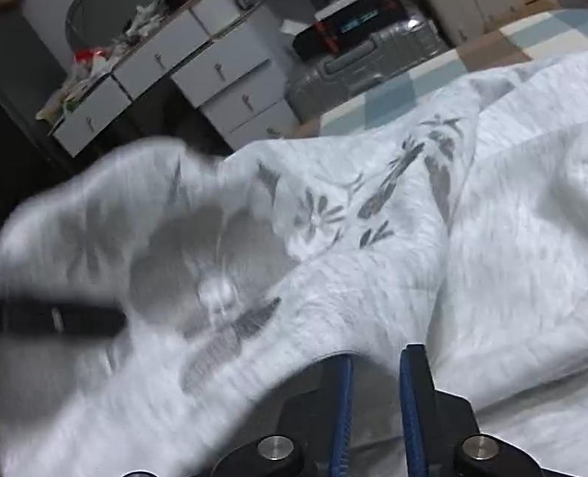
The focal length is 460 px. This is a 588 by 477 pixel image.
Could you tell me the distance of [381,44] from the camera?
107.9cm

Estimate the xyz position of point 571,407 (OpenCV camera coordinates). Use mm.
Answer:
(99, 63, 138)

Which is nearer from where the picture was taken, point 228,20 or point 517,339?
point 517,339

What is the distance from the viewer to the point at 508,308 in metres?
0.177

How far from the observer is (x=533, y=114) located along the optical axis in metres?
0.234

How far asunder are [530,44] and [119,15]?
1.770 meters

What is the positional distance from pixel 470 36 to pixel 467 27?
2.7 cm

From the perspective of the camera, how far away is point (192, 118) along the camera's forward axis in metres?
1.725

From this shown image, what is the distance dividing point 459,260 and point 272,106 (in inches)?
53.32

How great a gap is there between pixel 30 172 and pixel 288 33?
3.902 feet

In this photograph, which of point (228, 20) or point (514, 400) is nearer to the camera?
point (514, 400)

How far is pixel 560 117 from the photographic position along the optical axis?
0.730 ft

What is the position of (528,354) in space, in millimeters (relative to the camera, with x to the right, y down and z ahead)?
(79, 40, 140)

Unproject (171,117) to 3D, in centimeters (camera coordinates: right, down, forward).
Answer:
(-53.5, -51.0, 188.0)

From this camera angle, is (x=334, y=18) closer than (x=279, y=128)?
Yes

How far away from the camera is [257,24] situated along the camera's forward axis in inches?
54.79

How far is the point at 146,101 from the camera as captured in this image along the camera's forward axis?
1909mm

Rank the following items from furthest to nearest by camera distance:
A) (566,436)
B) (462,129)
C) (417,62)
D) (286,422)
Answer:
(417,62) > (462,129) > (566,436) > (286,422)

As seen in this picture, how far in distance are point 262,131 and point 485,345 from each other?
1437mm

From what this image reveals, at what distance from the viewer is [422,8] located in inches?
49.62

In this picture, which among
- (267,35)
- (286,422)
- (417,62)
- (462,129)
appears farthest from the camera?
(267,35)

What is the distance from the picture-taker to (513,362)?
14.4 centimetres

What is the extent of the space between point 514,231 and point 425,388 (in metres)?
0.132
